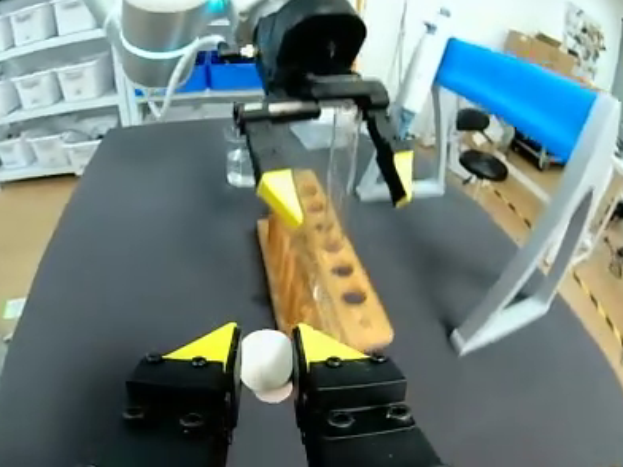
Operator: Judge whether the point at x=100, y=132 lies more than 860 millimeters away from the camera. True or false?
Robot: true
Operator: the depth at the point at x=277, y=278, in millimeters?
Robot: ~361 millimeters
Operator: am i right that the point at x=503, y=283 is further from camera than the point at x=466, y=180
True or false?
Robot: false
Operator: Please give distance of the point at x=100, y=132 from the point at x=256, y=264. In millimeters, please.
Robot: ~1949 millimeters
Operator: camera to the point at x=256, y=264 distance pls
In millimeters, please.
Robot: ~396 millimeters
Operator: What's the range from the camera to the point at x=336, y=296, in millimeters?
Robot: ~259 millimeters
